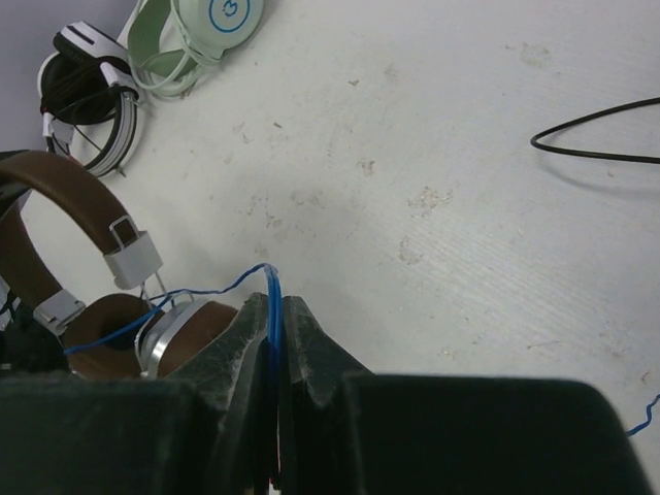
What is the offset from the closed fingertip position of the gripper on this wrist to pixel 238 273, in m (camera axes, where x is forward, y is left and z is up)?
(0.313, 0.077, -0.009)

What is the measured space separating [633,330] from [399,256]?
0.167 m

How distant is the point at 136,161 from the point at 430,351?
0.451 meters

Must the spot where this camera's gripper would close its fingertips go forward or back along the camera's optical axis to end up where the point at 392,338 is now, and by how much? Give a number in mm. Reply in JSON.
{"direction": "forward", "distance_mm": 228}

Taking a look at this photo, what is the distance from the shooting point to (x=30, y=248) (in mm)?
335

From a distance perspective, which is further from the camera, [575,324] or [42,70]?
[42,70]

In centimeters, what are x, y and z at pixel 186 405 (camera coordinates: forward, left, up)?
(3.3, 1.1, -1.2)

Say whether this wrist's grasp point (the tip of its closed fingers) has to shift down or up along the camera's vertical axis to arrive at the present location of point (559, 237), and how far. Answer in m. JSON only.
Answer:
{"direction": "up", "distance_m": 0.025}

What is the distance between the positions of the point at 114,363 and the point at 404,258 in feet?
0.797

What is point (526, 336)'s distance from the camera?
33.5 cm

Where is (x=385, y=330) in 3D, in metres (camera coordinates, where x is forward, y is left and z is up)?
(0.380, -0.045, -0.069)

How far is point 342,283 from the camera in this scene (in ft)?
1.338

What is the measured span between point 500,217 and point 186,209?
34.1cm

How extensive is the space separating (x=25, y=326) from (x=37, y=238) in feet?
0.468

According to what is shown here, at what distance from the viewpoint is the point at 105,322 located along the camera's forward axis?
32.1 cm

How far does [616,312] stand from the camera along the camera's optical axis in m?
0.316

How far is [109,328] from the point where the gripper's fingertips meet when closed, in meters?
0.229

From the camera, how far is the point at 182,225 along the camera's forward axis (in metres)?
0.516

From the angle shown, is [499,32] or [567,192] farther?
[499,32]

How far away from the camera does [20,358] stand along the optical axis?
0.525 metres

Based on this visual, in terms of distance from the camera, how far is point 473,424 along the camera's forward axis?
0.033 m

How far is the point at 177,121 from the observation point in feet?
1.845

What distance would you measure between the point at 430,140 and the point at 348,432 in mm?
396

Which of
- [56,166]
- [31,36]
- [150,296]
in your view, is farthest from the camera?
[31,36]

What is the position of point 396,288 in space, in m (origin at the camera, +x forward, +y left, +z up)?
(0.385, -0.055, -0.034)

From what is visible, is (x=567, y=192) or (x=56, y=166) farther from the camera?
(x=567, y=192)

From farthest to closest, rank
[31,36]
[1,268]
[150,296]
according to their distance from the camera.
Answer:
[31,36]
[150,296]
[1,268]
